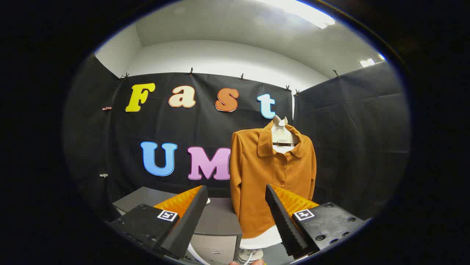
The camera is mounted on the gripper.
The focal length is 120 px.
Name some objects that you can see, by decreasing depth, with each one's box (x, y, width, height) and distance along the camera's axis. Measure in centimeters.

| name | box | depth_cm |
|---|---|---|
| purple letter M | [188, 146, 43, 34] | 95.1 |
| black curtain | [108, 73, 184, 128] | 92.3 |
| blue letter U | [141, 142, 36, 34] | 75.2 |
| orange jacket | [229, 121, 88, 117] | 45.0 |

